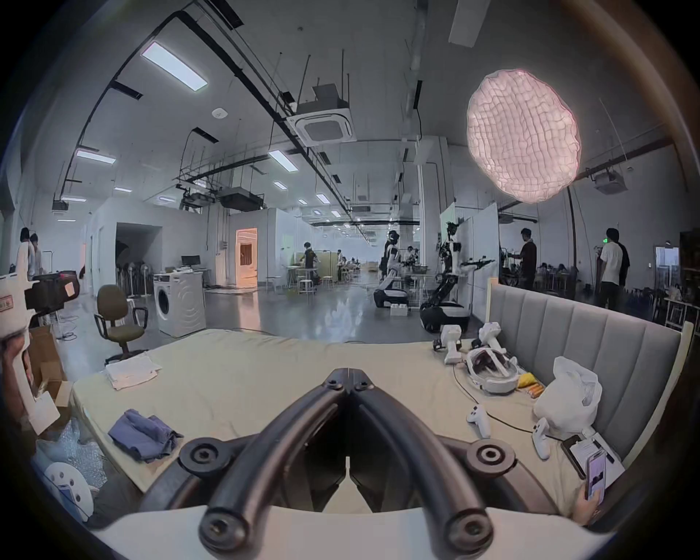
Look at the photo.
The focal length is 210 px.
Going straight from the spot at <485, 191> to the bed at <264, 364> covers 8.625 metres.
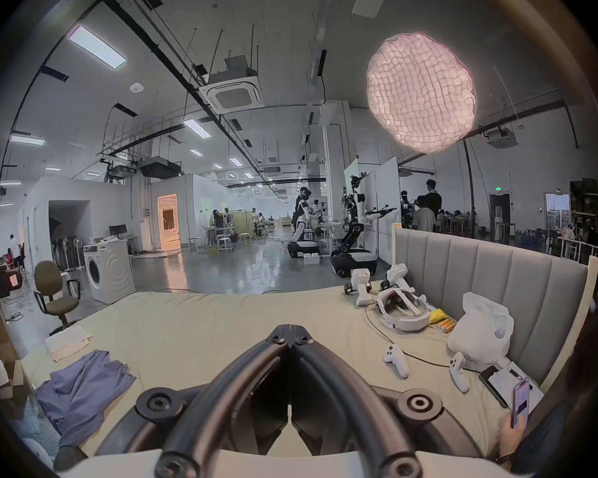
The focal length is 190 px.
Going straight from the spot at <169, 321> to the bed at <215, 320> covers 0.251 metres.
